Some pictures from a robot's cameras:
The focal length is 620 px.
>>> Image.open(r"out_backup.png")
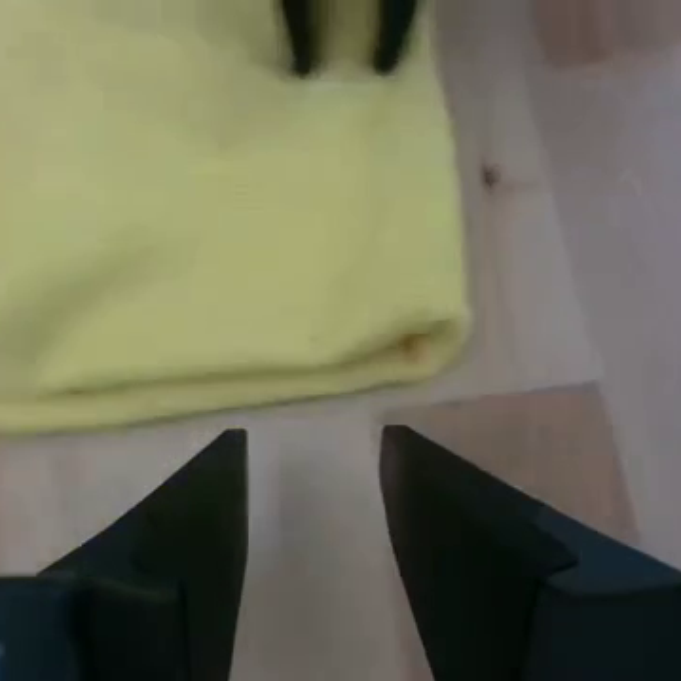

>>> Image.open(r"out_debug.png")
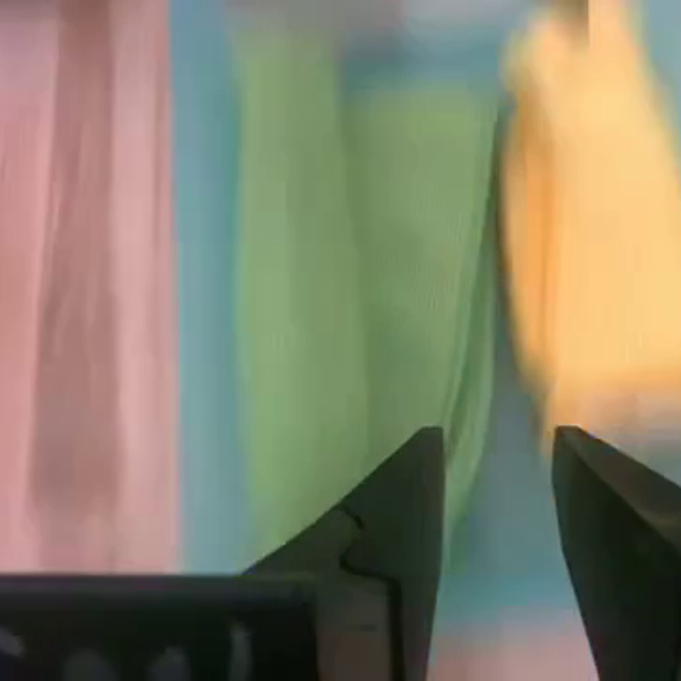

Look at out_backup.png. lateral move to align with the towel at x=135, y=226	Left by 3.6 cm.
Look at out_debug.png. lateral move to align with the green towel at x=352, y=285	Left by 4.2 cm.
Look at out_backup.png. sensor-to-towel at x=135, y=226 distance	13.6 cm.
